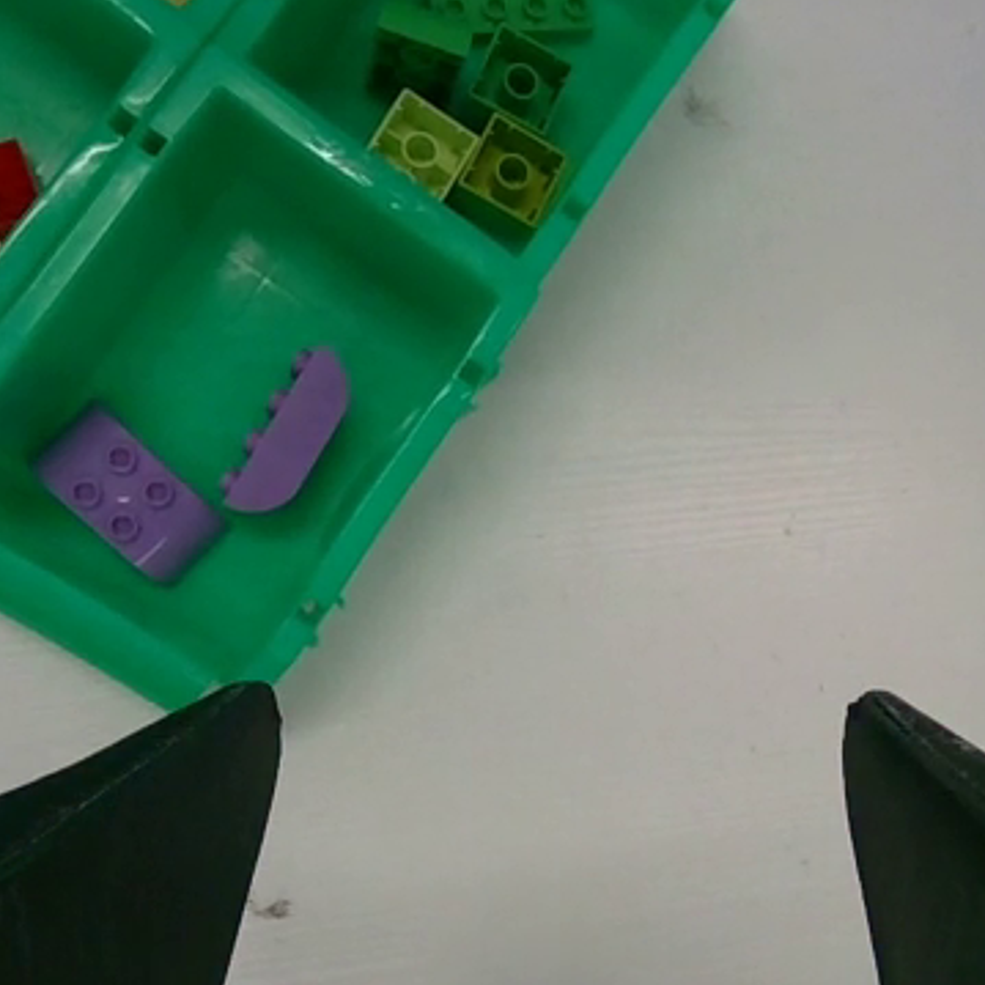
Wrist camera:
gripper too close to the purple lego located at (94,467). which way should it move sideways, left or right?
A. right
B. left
A
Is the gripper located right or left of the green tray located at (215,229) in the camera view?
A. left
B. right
B
